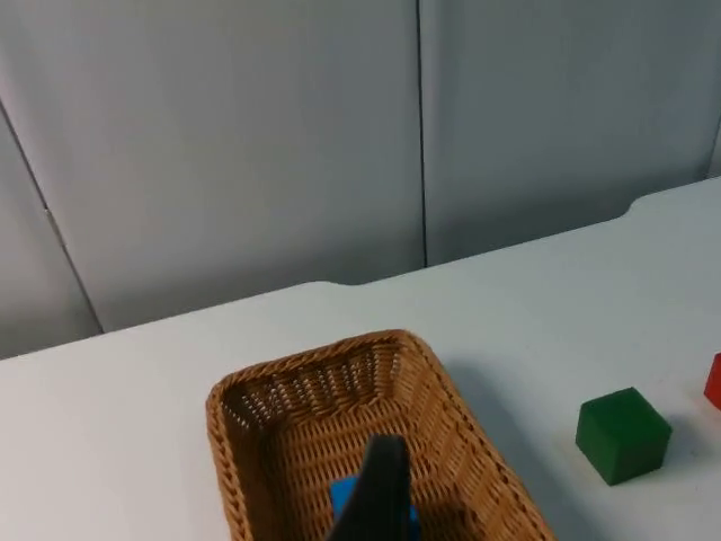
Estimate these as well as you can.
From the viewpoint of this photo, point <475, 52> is 0.743m away.
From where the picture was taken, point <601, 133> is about 0.857m away.
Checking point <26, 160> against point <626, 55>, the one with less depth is point <26, 160>.
